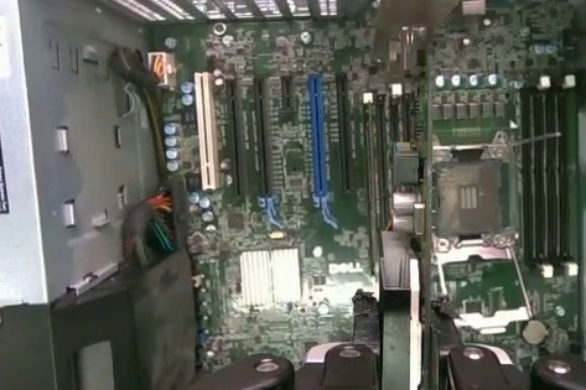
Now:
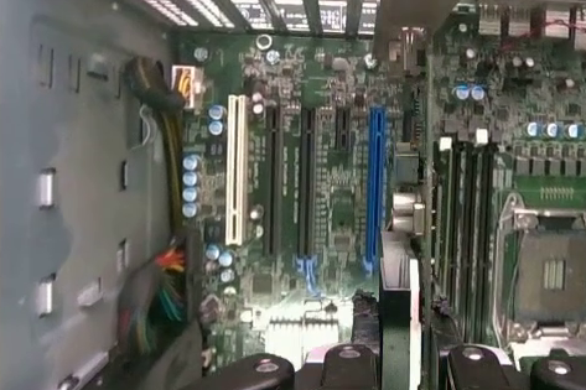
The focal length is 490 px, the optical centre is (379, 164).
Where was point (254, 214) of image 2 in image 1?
[223, 165]
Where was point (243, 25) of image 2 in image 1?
[201, 17]
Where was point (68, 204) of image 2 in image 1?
[79, 153]
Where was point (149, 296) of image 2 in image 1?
[144, 225]
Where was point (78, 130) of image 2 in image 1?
[80, 101]
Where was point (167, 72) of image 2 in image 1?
[145, 58]
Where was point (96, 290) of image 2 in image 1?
[104, 217]
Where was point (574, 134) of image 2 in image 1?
[474, 82]
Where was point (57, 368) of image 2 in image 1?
[82, 265]
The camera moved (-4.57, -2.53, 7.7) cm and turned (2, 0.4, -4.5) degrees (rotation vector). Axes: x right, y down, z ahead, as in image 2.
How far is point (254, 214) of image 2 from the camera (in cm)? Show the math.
In image 1: (223, 165)
Lens distortion: small
Without the rotation = (223, 165) rotated by (-2, -0.4, 4.5) degrees = (219, 170)
Disparity in y = 170 - 214 = -44 px
Pixels from centre = 170 - 164 = 6 px
Depth = (focal length * move down - pixels from centre * move ahead) / disparity = (490 * (-2.53) - 6 * 7.7) / (-44) = (-1239.7 - 46.2) / (-44) = -1285.9 / (-44) = 29.2 cm
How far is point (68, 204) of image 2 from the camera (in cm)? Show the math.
In image 1: (79, 153)
Lens distortion: small
Without the rotation = (79, 153) rotated by (-2, -0.4, 4.5) degrees = (76, 146)
Disparity in y = 146 - 204 = -58 px
Pixels from centre = 146 - 164 = -18 px
Depth = (focal length * move down - pixels from centre * move ahead) / disparity = (490 * (-2.53) - (-18) * 7.7) / (-58) = (-1239.7 - (-138.6)) / (-58) = -1101.1 / (-58) = 19.0 cm
